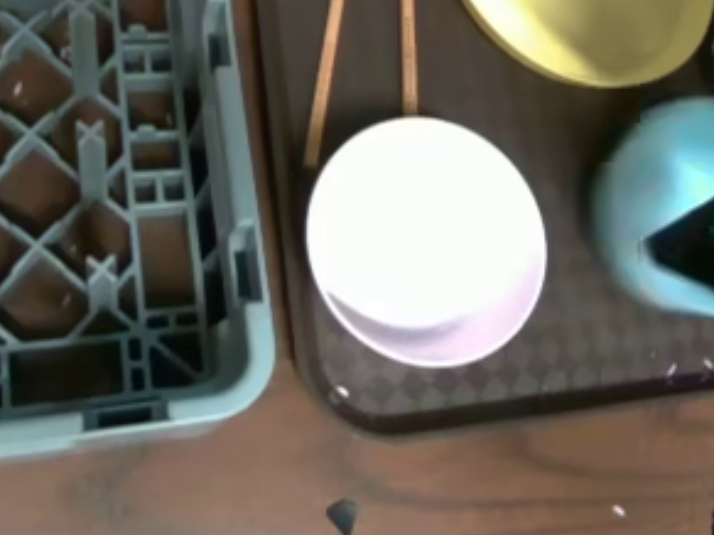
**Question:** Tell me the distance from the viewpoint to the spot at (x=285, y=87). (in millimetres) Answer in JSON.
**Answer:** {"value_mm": 420}

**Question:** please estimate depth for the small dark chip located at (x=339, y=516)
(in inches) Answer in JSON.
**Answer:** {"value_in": 15.3}

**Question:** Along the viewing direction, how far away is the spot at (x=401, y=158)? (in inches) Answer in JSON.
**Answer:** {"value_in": 15.5}

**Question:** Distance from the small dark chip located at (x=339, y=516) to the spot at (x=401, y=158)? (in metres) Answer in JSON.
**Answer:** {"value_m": 0.175}

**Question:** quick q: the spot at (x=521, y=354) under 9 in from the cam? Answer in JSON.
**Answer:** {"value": false}

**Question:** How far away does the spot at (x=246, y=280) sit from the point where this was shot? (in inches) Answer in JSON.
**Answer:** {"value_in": 11.8}

